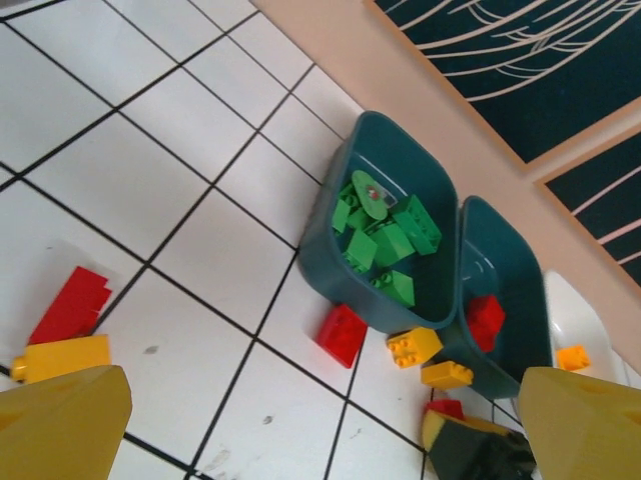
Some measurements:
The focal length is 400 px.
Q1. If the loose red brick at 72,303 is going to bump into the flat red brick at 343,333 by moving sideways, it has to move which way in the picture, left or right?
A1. right

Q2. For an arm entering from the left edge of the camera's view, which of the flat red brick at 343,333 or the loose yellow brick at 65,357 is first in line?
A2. the loose yellow brick

